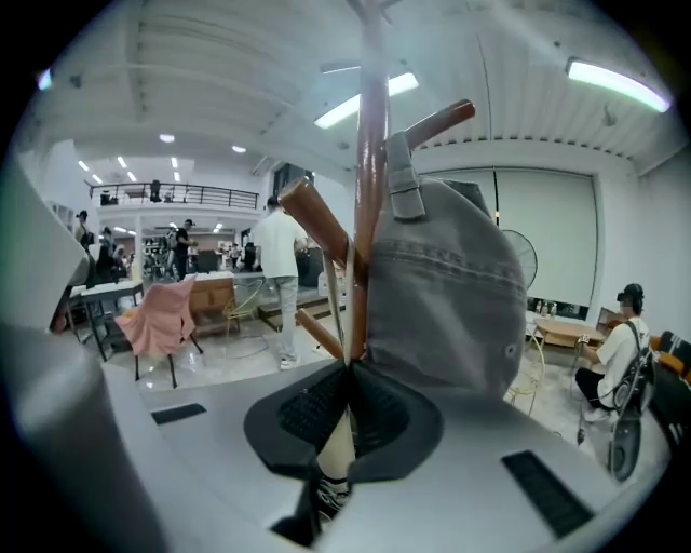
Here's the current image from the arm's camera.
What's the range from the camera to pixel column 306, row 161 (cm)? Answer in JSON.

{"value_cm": 284.1}

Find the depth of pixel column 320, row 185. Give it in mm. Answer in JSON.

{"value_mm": 4396}

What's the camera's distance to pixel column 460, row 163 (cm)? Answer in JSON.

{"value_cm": 221.8}

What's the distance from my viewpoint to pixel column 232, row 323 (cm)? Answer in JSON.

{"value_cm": 211.7}

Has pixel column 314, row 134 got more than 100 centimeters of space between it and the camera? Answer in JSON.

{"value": true}

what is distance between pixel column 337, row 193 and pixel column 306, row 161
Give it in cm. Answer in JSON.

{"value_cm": 133.7}

